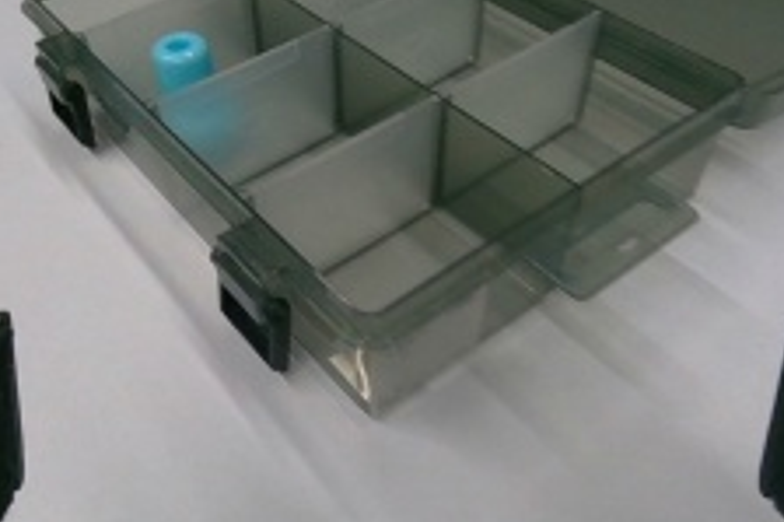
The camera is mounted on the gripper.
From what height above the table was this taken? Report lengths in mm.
162 millimeters
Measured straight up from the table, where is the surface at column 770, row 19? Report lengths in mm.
0 millimeters
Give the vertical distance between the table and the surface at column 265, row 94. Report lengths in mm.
29 millimeters
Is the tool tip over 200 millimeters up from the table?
No
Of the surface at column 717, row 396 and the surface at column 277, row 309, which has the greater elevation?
The surface at column 277, row 309
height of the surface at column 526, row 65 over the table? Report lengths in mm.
36 millimeters
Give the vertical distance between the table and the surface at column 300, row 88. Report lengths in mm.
25 millimeters
